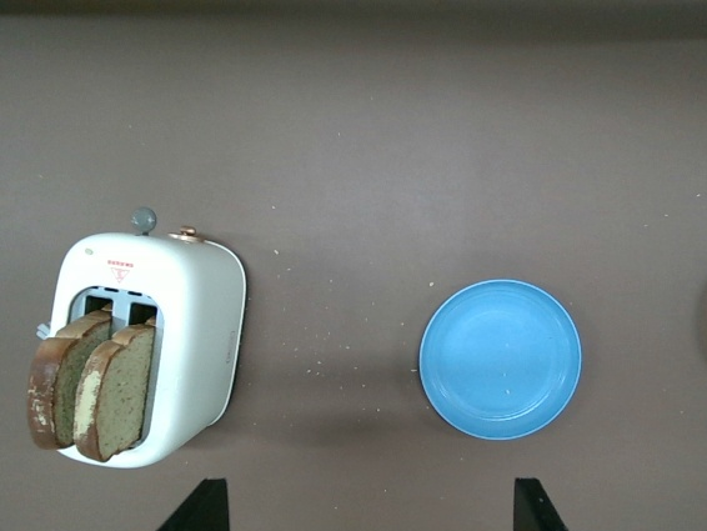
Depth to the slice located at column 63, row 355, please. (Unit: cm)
38.1 cm

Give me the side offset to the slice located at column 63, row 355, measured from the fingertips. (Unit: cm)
left 26.0 cm

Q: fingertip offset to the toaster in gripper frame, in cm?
left 19.3 cm, up 6.0 cm and forward 28.7 cm

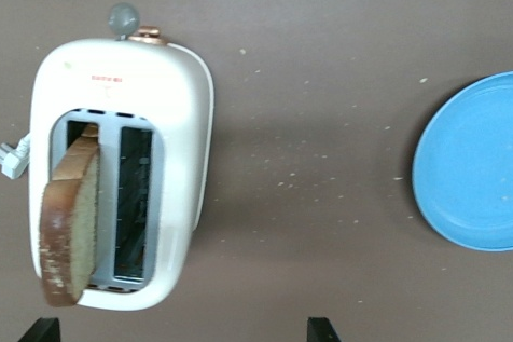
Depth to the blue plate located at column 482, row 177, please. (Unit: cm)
46.3 cm

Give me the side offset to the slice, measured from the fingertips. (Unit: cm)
left 7.9 cm

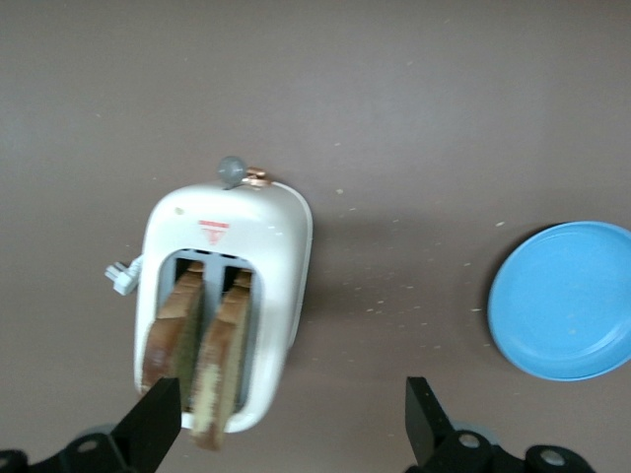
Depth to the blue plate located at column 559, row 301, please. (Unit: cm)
46.5 cm

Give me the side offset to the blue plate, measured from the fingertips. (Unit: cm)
right 30.5 cm

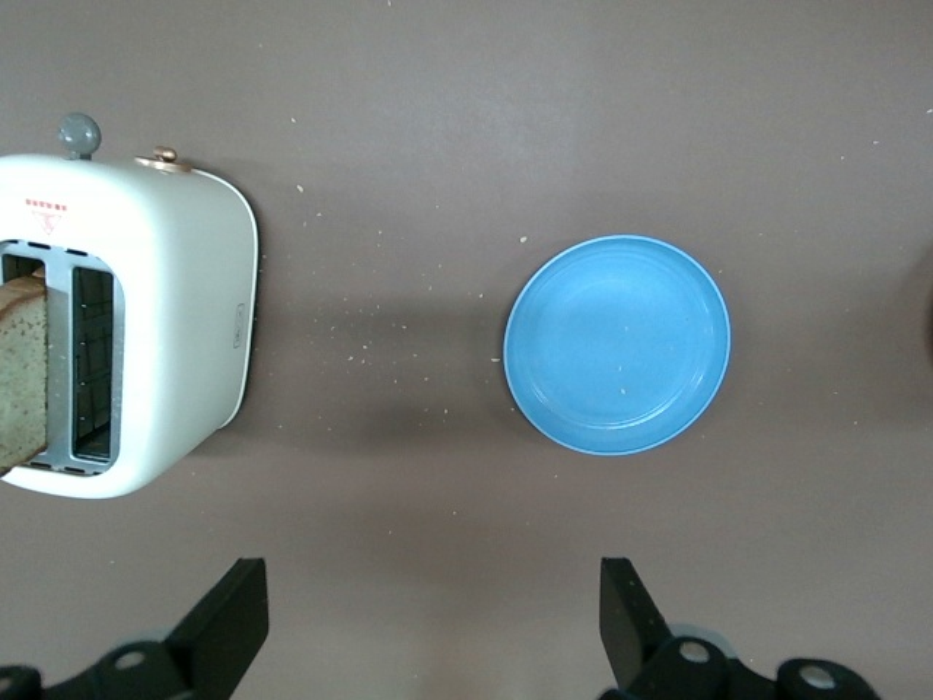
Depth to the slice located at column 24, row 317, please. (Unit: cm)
32.9 cm

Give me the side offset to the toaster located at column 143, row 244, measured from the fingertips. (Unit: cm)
left 18.6 cm

